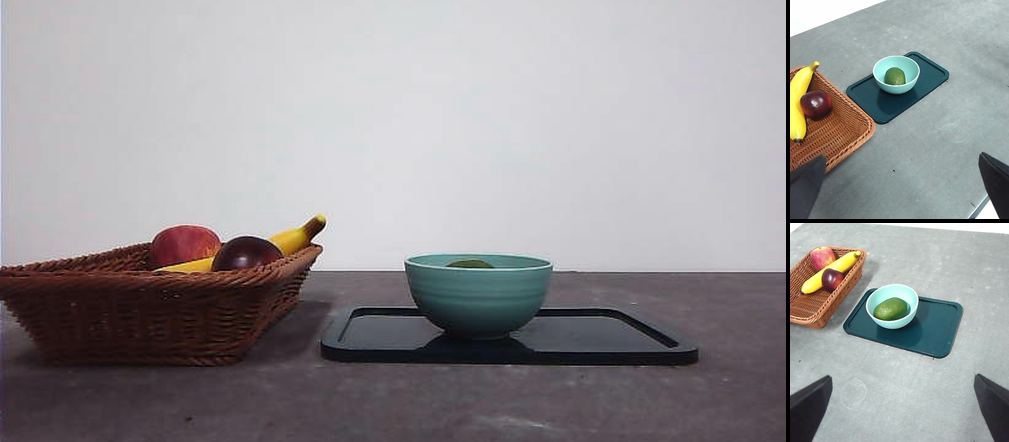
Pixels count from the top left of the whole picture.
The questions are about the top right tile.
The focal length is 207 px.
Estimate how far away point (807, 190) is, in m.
0.10
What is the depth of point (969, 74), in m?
0.59
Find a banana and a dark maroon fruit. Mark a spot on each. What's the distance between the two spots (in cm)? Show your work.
Banana: pixel (795, 105), depth ≈ 45.4 cm
Dark maroon fruit: pixel (815, 104), depth ≈ 44.0 cm
Difference in the image plane ≈ 5.0 cm
Depth difference = 45.4 − 44.0 = 1.4 cm
Total distance = √(difference in the image plane² + depth difference²) = √(5.0² + 1.4²) = 5.2 cm
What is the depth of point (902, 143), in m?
0.46
